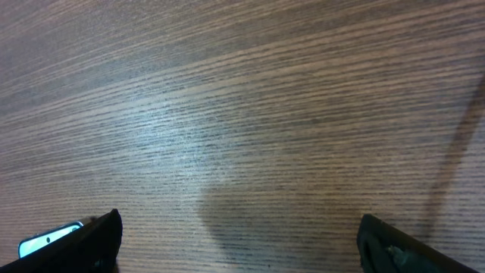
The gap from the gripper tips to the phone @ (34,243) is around 15.1 centimetres.
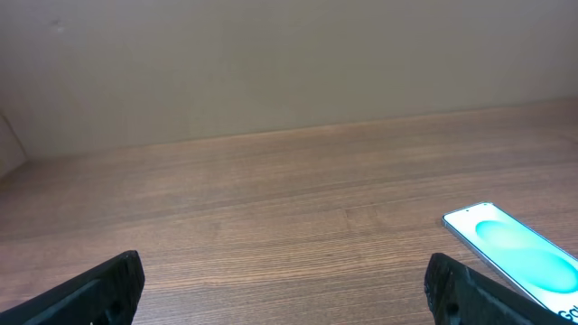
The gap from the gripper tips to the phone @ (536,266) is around 30.3 centimetres.
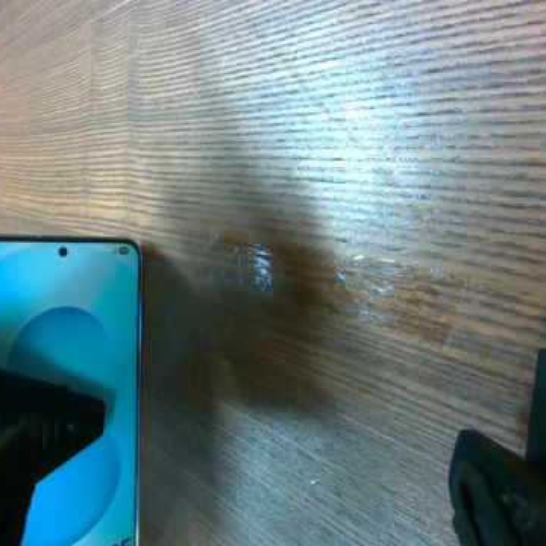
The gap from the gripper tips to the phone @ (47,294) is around 10.5 centimetres.
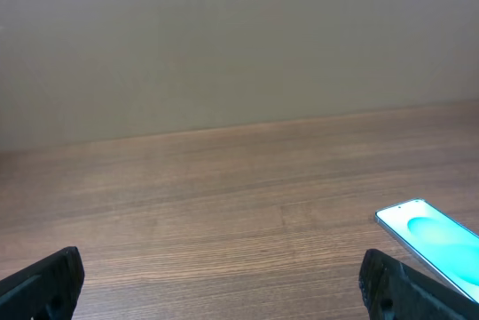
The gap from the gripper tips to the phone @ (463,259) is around 30.5 centimetres.
